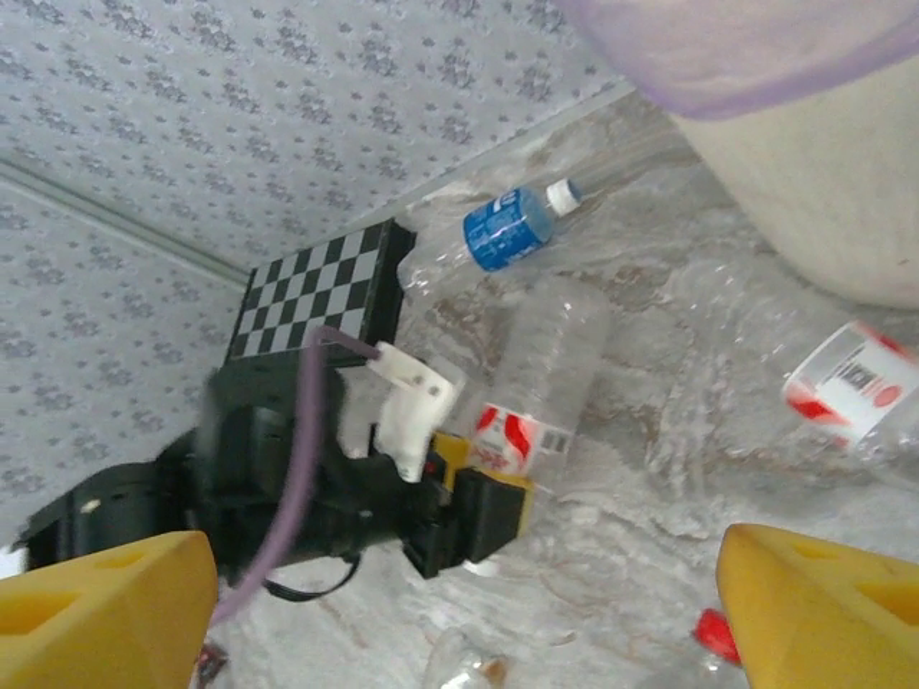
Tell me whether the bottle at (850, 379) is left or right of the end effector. Right.
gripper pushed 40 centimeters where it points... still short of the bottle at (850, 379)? No.
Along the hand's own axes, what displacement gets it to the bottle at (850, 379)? Right 21.0 centimeters / down 7.3 centimeters / forward 19.3 centimeters.
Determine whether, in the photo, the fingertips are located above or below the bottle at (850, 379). Below.
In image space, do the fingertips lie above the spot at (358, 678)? Yes.
